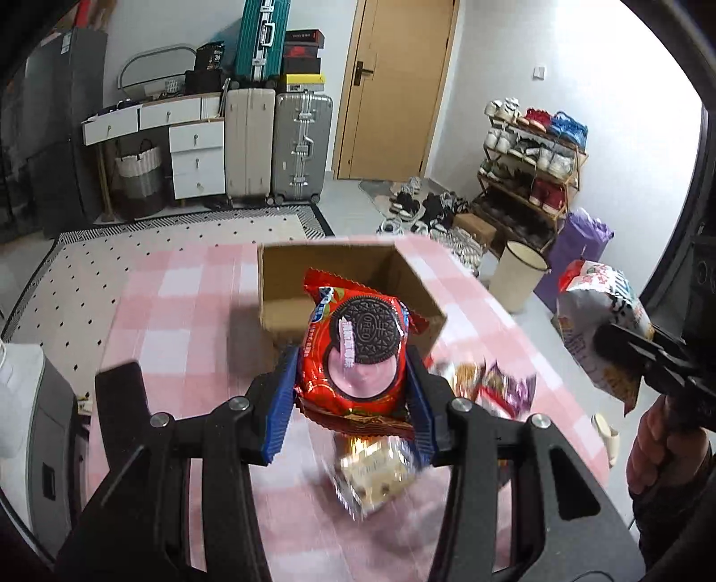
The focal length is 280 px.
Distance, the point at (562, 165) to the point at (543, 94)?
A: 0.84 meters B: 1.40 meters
A
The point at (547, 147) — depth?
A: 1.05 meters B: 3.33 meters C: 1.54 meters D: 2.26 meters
C
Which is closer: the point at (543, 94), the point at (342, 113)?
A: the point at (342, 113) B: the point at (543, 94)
B
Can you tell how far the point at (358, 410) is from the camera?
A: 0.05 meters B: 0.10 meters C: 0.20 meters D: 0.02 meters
B
